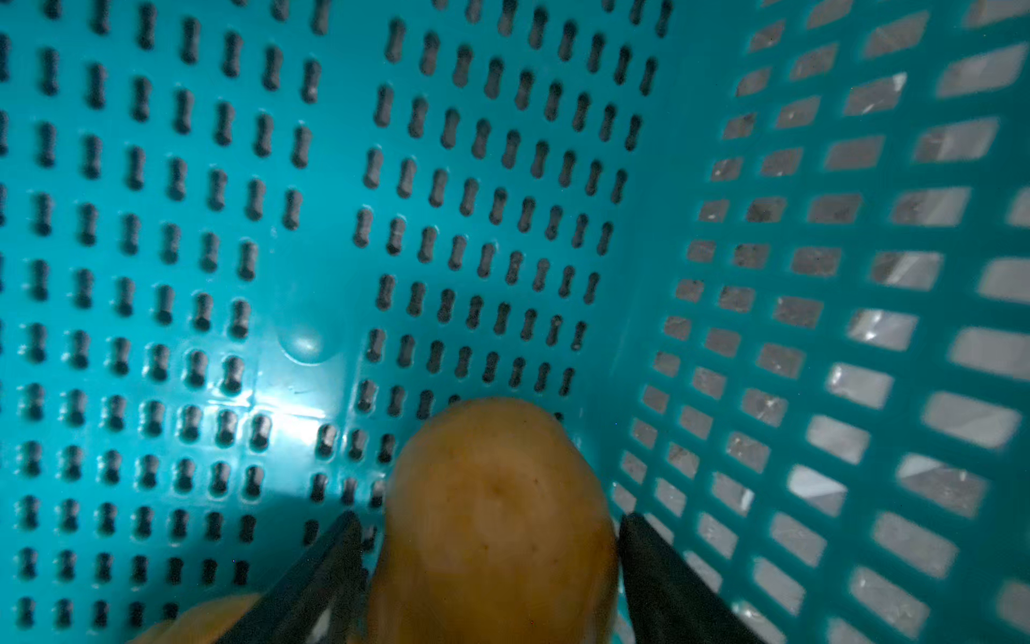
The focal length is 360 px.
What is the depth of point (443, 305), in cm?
10.7
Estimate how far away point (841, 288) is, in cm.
7.4
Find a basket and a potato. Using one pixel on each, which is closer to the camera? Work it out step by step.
Basket: at (677, 220), depth ≈ 11.0 cm
Potato: at (499, 562), depth ≈ 7.3 cm
Compare the depths: 7.3 < 11.0
Answer: potato
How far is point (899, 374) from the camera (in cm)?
6.5
